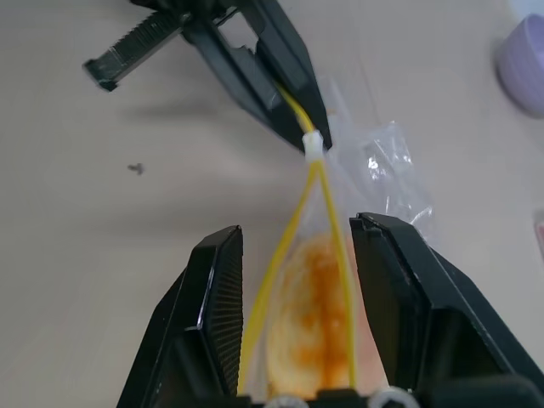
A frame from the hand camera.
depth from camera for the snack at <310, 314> Around 17.2 cm.
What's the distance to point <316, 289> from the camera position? Around 17.4 cm.
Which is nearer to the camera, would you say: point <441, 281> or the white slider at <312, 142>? Point <441, 281>, it seems.
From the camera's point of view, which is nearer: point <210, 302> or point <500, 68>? Point <210, 302>.
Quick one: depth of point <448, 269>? Roughly 6.5 cm.
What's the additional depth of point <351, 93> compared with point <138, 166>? About 9.6 cm.
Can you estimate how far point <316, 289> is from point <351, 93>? roughly 17.8 cm
